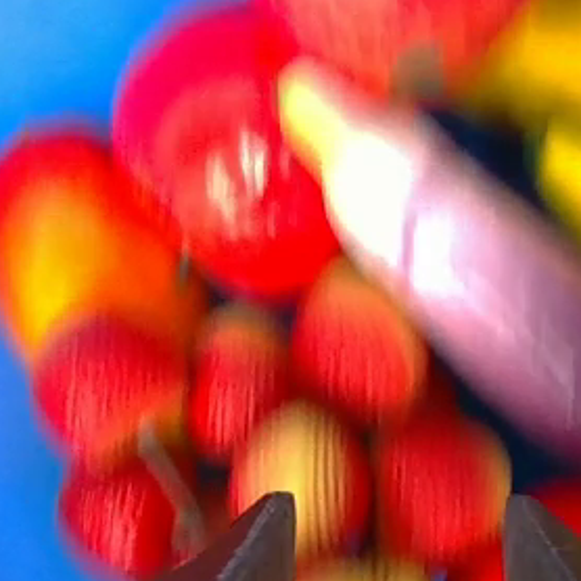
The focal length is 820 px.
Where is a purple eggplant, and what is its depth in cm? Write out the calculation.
Position in the image: (523, 316)
Endpoints: (443, 357), (562, 237)
Apparent size = √((562 - 443)² + (357 - 237)²) = 169 px
Real size ≈ 4.1 cm
Distance from the camera = focal length · real size / apparent size = 820 · 4.1 / 169 = 19.9 cm
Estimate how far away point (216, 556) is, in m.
0.111
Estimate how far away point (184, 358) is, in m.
0.213
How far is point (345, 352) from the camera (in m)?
0.203
